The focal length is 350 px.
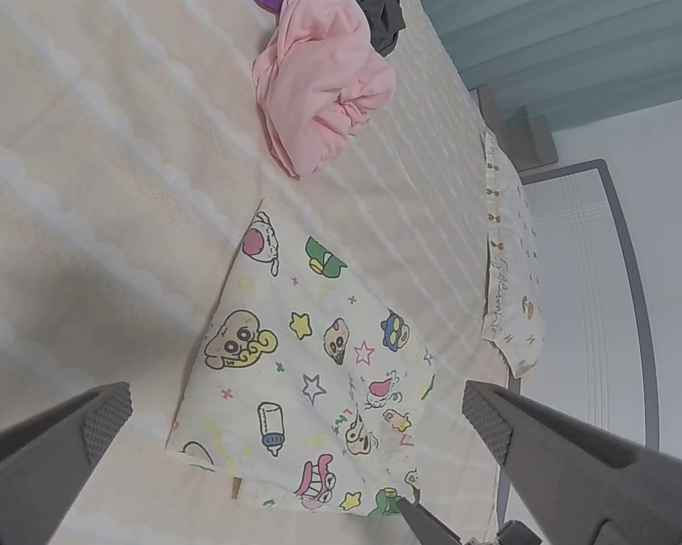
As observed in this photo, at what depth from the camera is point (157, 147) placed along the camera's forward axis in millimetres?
221

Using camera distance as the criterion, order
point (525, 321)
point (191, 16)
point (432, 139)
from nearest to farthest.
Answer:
point (191, 16)
point (432, 139)
point (525, 321)

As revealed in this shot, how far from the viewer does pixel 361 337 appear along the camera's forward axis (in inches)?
13.55

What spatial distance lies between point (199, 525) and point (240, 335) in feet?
0.50

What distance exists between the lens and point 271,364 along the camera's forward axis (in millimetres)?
237

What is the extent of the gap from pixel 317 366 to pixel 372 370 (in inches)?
3.87

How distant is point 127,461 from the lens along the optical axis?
0.19 m

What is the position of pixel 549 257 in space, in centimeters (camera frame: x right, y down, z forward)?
(78.3, -3.8, 122.8)

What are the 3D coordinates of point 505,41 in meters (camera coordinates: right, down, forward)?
(0.734, -0.947, 1.229)

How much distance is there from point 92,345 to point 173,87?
0.664ft

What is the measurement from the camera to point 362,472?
1.035 feet

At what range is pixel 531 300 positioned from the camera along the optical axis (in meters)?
0.91

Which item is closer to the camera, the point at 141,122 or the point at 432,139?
the point at 141,122

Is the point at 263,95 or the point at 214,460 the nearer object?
the point at 214,460

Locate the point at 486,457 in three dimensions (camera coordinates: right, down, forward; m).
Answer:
(0.365, 0.465, 0.812)

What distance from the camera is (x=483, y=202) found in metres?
1.00

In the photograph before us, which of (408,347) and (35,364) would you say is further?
(408,347)

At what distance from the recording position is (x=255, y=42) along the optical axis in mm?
313

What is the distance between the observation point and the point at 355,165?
1.441 ft

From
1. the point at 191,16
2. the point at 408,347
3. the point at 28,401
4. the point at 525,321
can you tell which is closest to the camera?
the point at 28,401

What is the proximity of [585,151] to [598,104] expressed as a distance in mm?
269

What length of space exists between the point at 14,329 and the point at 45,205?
74mm

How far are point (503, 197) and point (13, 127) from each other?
1.15 meters
